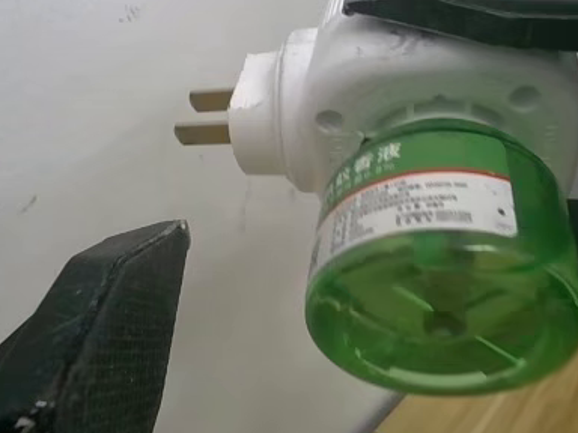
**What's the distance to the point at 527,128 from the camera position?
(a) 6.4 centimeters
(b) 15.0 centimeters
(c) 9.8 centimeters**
(c)

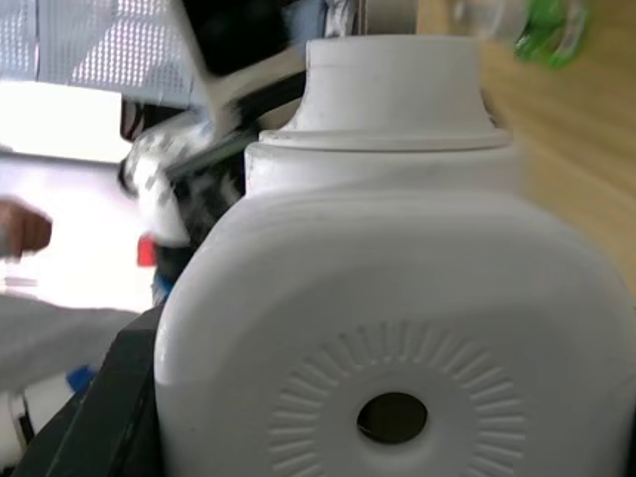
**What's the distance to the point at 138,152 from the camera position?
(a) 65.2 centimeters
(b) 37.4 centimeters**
(b)

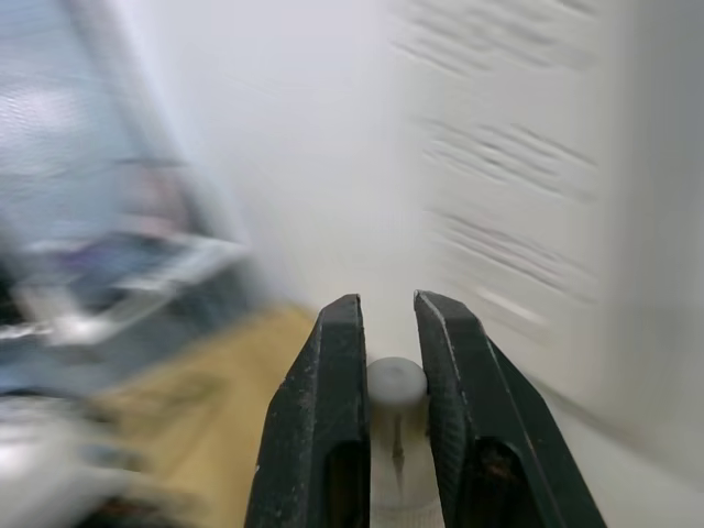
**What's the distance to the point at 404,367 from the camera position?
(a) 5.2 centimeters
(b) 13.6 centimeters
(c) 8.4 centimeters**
(c)

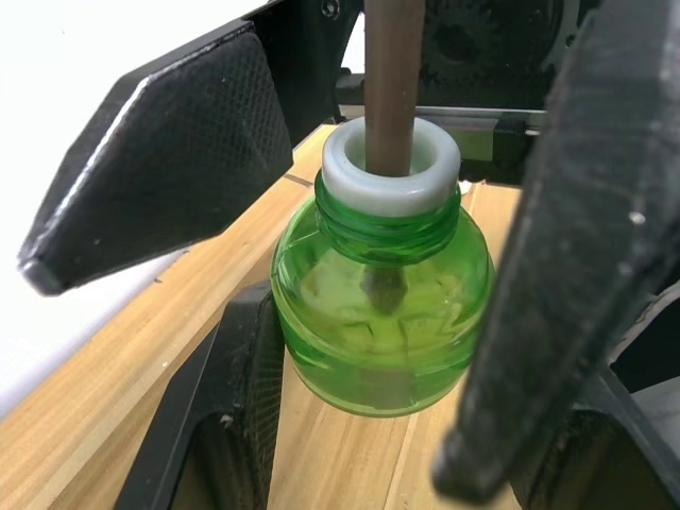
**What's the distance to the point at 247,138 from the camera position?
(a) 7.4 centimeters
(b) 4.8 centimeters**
(a)

